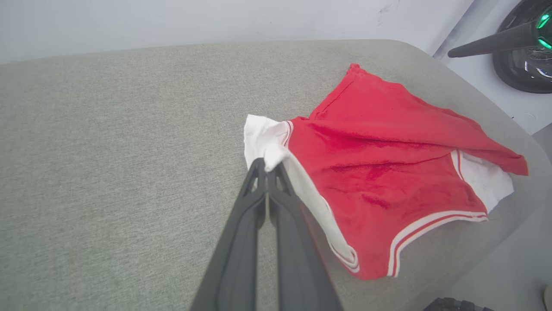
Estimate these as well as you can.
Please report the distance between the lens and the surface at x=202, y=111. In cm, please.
about 28.1 cm

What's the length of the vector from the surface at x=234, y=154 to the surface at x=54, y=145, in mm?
about 197 mm

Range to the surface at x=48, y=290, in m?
about 0.152 m

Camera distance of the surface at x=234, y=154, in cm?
about 24.9 cm

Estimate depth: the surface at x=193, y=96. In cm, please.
about 29.7 cm

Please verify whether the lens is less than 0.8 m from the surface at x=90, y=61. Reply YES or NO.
YES

